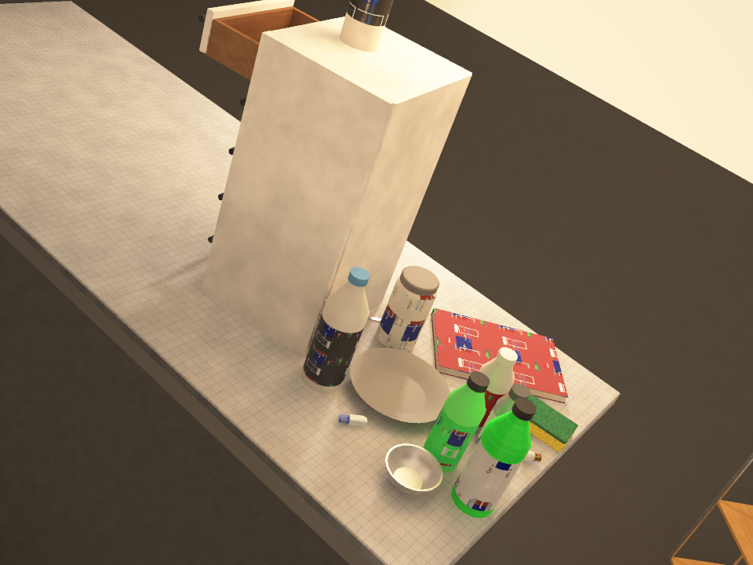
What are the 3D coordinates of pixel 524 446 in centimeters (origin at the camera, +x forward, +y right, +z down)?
(112.0, 19.9, 22.1)

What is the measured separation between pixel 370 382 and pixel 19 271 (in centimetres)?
55.7

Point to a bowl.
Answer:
[412,469]

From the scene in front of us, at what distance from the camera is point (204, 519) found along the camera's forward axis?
3.197ft

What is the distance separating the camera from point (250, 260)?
133.2cm

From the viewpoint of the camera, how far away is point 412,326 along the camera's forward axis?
1401mm

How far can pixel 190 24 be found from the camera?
452.7 centimetres

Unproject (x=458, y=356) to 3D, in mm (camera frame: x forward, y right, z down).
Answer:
(1455, 143, 130)

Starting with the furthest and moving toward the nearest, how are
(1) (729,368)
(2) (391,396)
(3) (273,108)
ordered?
1. (1) (729,368)
2. (2) (391,396)
3. (3) (273,108)

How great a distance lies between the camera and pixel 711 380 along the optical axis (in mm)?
3258

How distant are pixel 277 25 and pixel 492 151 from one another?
3.149 metres

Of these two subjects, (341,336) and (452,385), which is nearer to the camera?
(341,336)

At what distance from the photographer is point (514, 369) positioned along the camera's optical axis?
1.476 metres

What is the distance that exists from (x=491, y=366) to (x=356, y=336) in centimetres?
21.6

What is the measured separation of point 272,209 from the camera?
49.98 inches

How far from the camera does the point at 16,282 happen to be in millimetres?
1085

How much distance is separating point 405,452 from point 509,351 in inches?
8.76

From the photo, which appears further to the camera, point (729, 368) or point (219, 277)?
point (729, 368)
